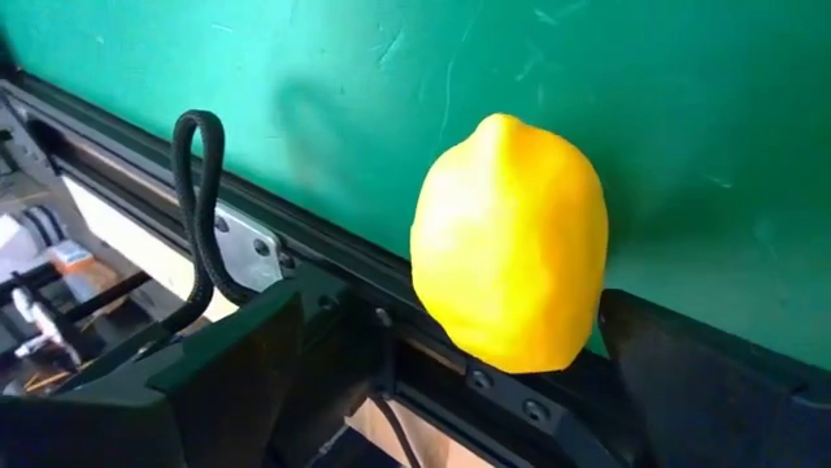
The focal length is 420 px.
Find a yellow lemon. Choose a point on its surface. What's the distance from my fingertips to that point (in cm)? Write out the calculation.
Where the fingertips would meet: at (457, 311), depth ≈ 11.0 cm
Yellow lemon: at (509, 233), depth ≈ 9.4 cm
Ahead = object depth - fingertip depth = 9.4 - 11.0 = -1.6 cm
Right of the fingertips ≈ 1.0 cm
Down from the fingertips ≈ -2.0 cm
Total distance = √(ahead² + right² + down²) = √((-1.6)² + 1.0² + (-2.0)²) = 2.7 cm
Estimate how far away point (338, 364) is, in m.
0.15
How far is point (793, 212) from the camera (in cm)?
9.6
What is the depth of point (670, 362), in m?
0.08
